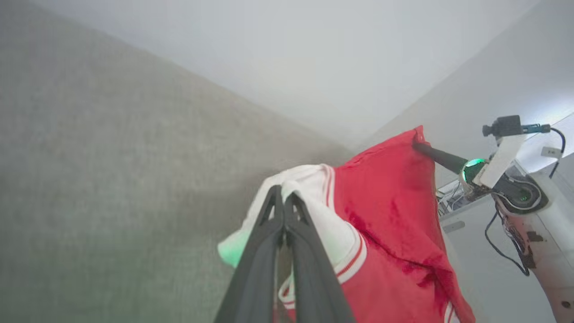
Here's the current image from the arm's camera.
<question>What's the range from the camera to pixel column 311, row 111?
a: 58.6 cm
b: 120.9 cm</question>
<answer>a: 58.6 cm</answer>
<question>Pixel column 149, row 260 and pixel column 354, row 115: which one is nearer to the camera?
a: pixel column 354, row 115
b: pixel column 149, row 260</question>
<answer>b: pixel column 149, row 260</answer>
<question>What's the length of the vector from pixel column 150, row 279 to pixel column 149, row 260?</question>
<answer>1.3 cm</answer>
